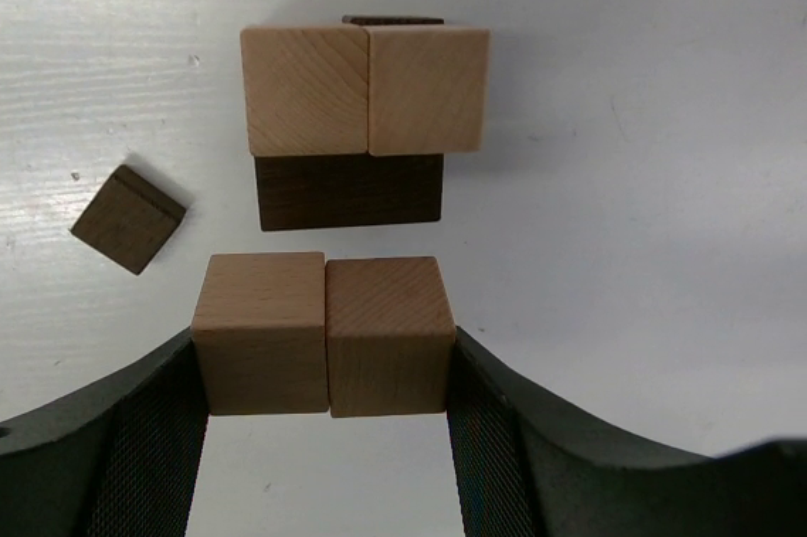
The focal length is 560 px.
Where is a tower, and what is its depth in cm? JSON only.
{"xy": [365, 98], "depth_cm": 13.5}
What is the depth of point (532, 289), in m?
0.249
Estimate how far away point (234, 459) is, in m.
0.275
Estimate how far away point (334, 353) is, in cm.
12.4
